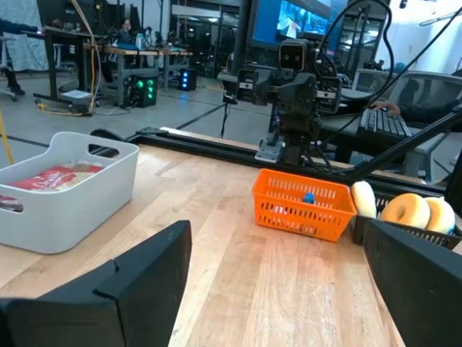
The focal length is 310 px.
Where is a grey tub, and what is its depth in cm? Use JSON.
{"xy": [63, 208], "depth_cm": 33.2}
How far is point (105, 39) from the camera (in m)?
4.108
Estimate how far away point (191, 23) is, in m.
4.808
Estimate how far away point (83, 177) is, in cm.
45.1
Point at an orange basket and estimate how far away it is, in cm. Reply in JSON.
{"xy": [285, 223], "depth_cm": 46.8}
